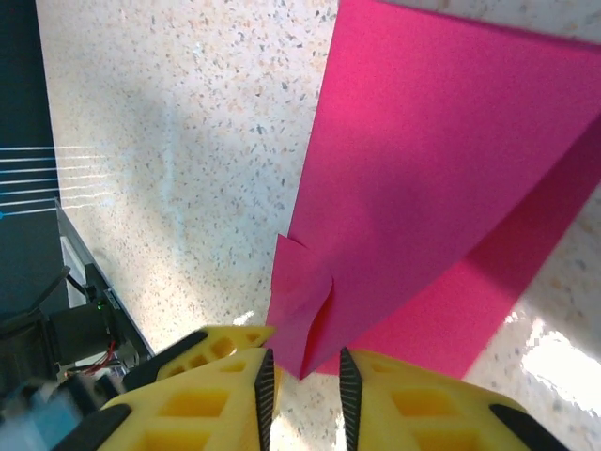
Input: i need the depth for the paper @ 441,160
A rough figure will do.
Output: about 11 cm
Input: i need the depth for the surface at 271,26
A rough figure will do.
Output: about 16 cm
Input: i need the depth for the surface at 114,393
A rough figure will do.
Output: about 17 cm
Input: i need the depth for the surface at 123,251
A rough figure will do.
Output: about 39 cm
